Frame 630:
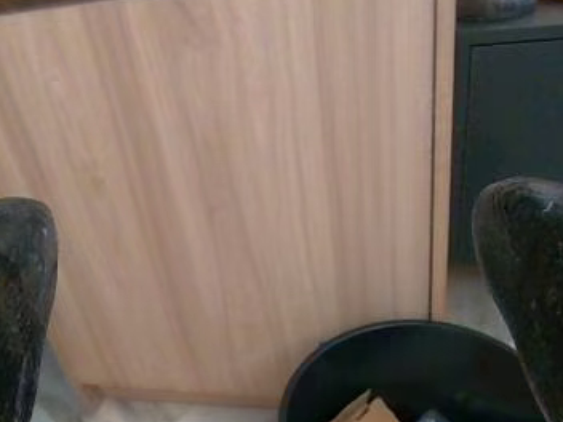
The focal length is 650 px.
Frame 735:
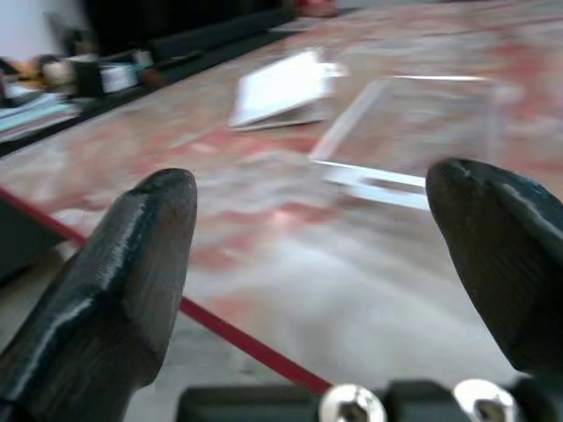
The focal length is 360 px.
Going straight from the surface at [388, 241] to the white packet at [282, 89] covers 0.19m.
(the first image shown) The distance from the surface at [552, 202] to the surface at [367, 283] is 0.69m.
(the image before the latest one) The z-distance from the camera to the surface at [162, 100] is 0.66m.
